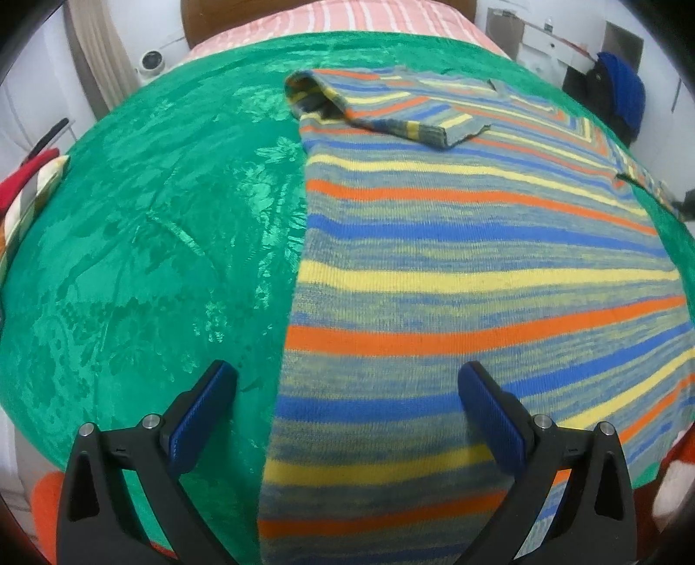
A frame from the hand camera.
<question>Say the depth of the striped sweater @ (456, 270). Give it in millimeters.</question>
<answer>117 mm</answer>
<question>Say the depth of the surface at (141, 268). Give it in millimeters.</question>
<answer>131 mm</answer>
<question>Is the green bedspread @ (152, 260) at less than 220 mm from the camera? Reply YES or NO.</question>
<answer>YES</answer>
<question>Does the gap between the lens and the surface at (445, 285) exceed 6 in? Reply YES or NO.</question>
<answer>NO</answer>
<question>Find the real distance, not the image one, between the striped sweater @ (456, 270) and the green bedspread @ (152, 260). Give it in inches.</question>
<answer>6.7 in</answer>
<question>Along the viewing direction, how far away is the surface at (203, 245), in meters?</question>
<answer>0.137 m</answer>
